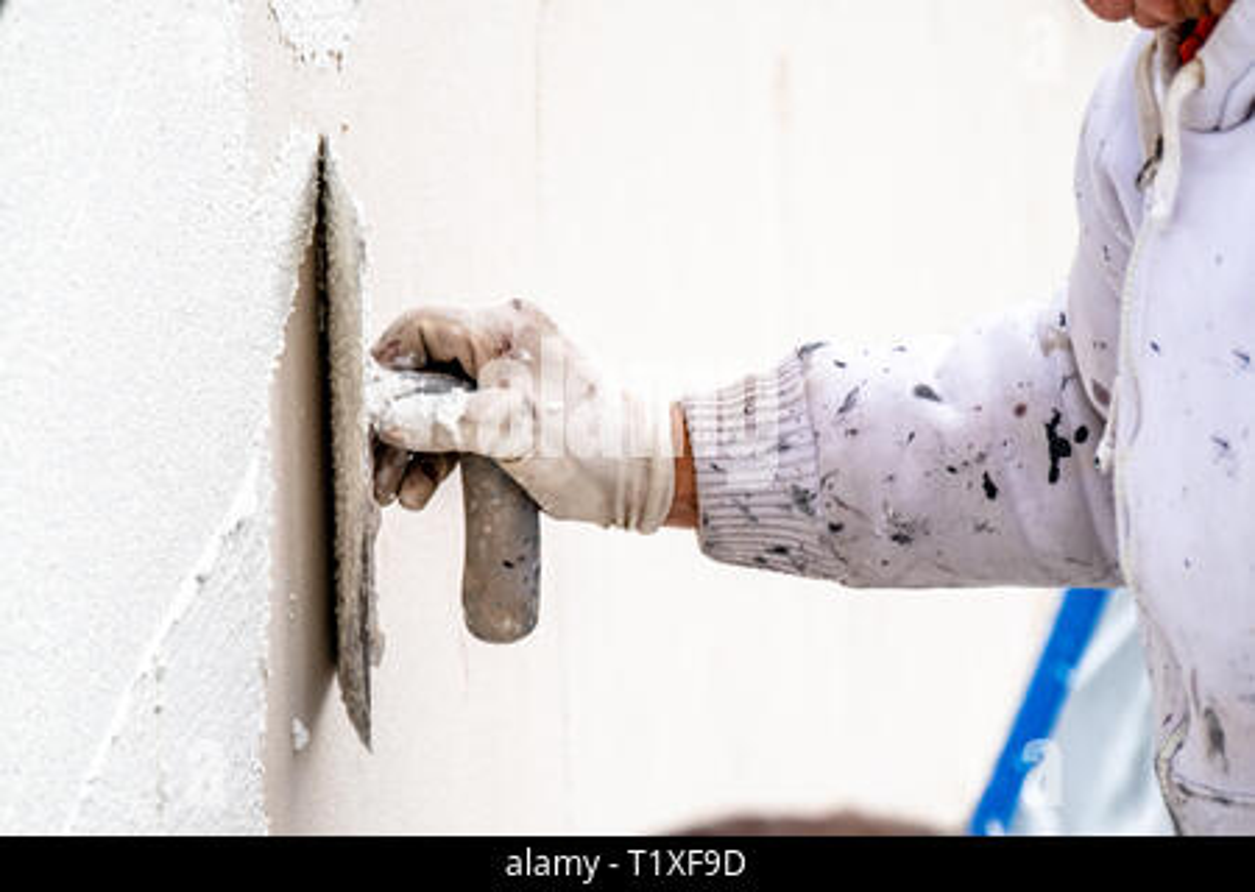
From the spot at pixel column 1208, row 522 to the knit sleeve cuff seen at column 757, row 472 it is 10.6 inches.
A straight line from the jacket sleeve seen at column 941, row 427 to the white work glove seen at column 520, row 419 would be 8.3 inches long.
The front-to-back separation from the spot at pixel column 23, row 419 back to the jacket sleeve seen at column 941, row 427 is 14.5 inches.
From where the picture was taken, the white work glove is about 43.1 inches away.
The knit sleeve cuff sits 45.9 inches from the camera.
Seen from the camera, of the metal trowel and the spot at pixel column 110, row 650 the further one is the metal trowel.
